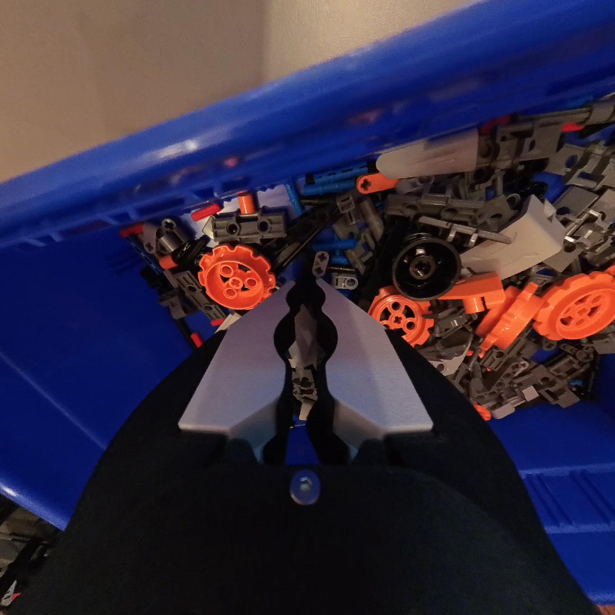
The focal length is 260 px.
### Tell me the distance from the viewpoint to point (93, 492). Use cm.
approx. 5.2 cm

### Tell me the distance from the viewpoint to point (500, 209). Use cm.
approx. 11.4 cm

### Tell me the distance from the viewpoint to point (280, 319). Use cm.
approx. 10.0 cm

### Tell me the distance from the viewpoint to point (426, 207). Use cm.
approx. 11.3 cm

